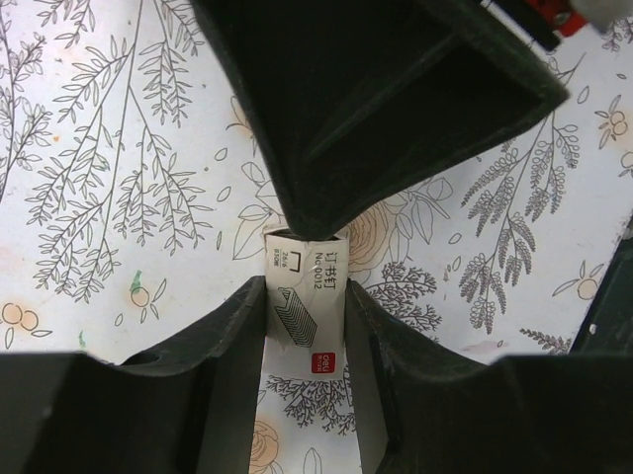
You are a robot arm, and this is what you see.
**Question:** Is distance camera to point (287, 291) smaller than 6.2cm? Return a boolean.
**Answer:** false

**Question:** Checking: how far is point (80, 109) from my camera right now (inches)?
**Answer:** I'd say 5.9in.

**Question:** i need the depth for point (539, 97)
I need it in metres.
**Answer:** Maybe 0.066m.

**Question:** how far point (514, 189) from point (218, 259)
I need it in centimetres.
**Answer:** 12.1cm

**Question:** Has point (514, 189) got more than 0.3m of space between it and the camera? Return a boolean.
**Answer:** false

